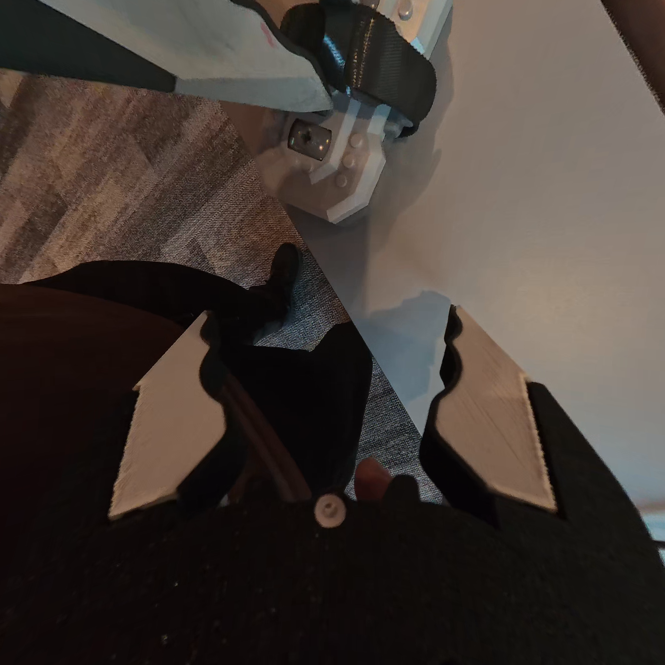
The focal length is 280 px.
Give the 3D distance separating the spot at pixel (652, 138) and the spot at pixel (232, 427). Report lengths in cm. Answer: About 19.3 centimetres
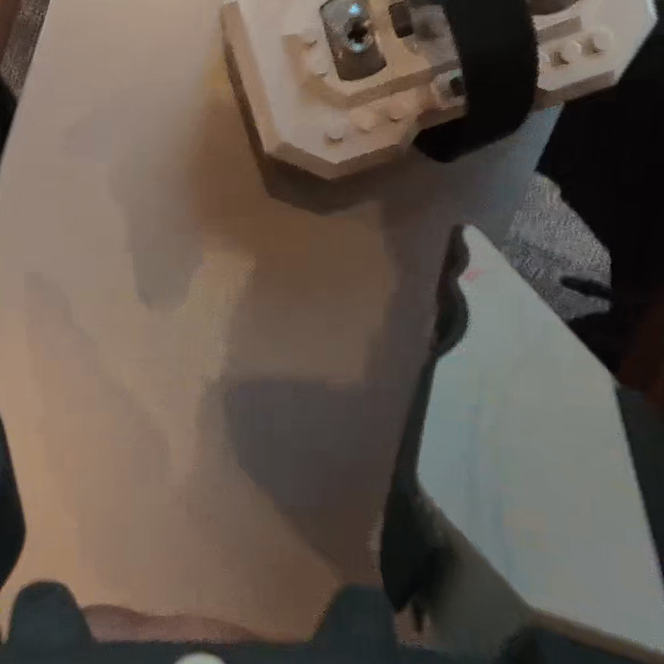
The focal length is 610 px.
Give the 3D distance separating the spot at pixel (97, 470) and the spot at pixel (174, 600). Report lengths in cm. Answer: About 5.5 centimetres
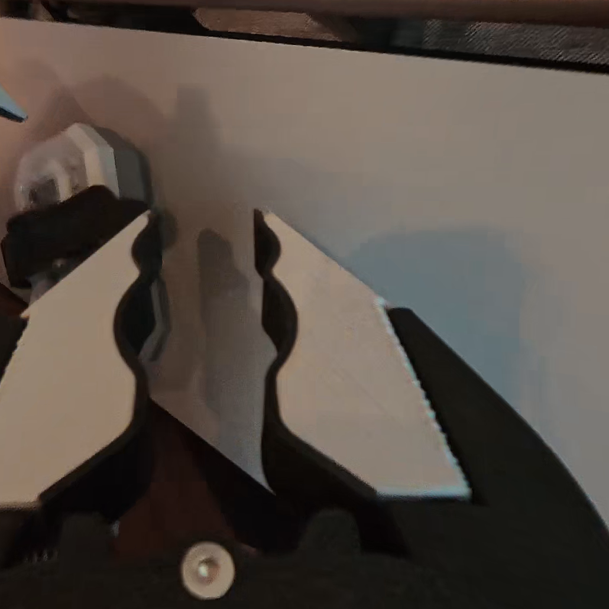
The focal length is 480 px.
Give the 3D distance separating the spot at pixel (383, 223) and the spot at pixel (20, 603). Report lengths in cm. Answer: About 13.3 centimetres
